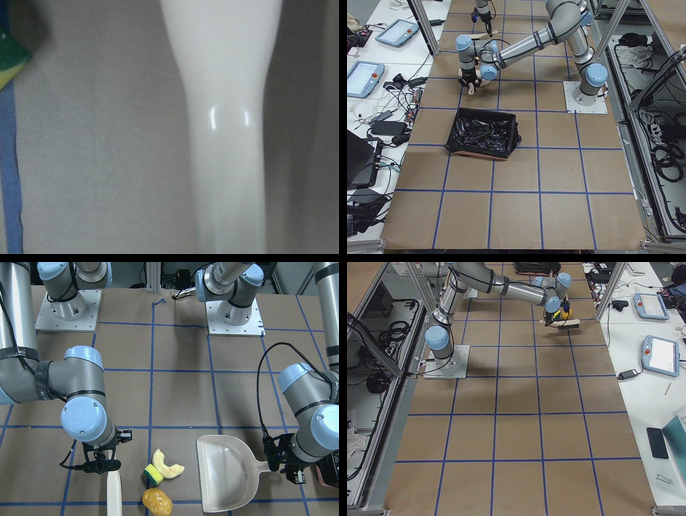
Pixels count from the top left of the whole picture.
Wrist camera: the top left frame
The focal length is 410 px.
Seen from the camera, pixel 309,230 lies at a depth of 20.8 centimetres.
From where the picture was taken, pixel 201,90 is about 11.9 centimetres away.
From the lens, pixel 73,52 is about 19.6 centimetres away.
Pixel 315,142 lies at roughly 19.6 centimetres from the camera.
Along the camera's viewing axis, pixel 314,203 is 20.4 centimetres out.
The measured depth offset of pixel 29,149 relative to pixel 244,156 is 9.2 centimetres.
